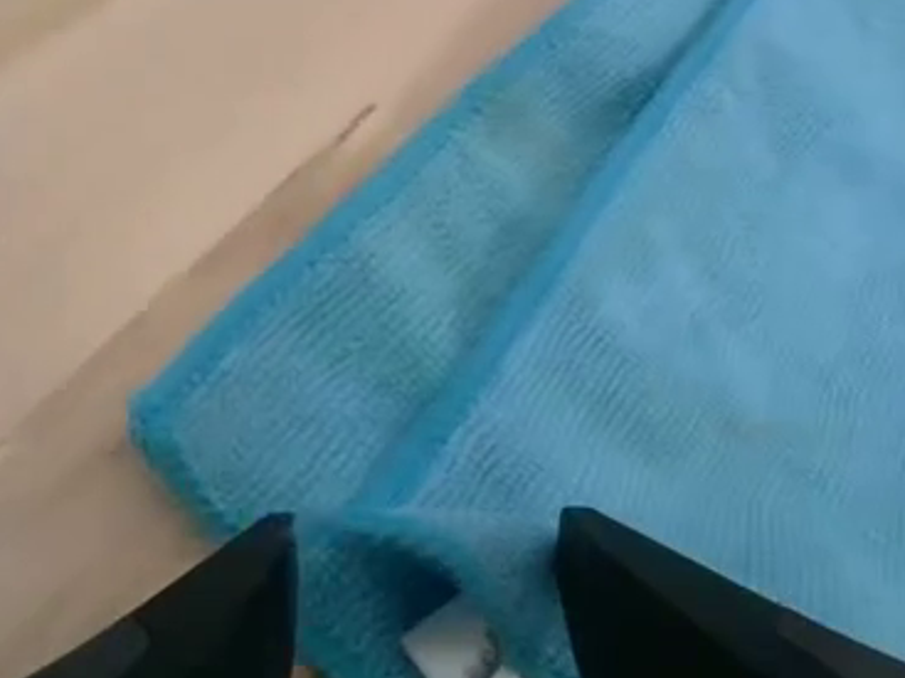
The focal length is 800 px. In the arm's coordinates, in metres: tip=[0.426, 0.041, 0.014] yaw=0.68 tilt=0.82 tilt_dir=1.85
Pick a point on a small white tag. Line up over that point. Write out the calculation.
Small white tag: at (454, 659)
Going straight down, the gripper lands at: (398, 559)
Offset right in the picture: about 0.009 m
Offset up in the picture: about -0.014 m
Picture right, in the arm's axes = (cos(yaw), sin(yaw)) = (cos(0.68), sin(0.68)) = (0.778, 0.629)
Picture up, in the arm's axes = (-sin(yaw), cos(yaw)) = (-0.629, 0.778)
Move = offset right * picture right + offset up * picture up = 0.009 * (0.778, 0.629) + (-0.014) * (-0.629, 0.778) = (0.016, -0.005) m
Goal = tip + move = (0.426, 0.041) + (0.016, -0.005) = (0.442, 0.036) m
Length of the move = sqrt(0.016^2 + (-0.005)^2) = 0.017 m
Lined up before moving (within 0.02 m)? 0.017 < 0.02, so yes
